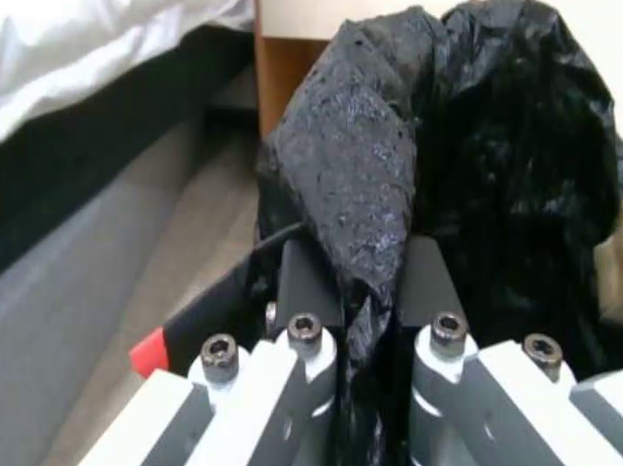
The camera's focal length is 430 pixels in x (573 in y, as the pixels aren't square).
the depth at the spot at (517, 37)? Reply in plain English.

Roughly 170 millimeters.

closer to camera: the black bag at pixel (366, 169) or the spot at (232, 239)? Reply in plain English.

Looks like the black bag at pixel (366, 169).

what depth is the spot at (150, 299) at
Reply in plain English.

I'd estimate 733 millimeters.

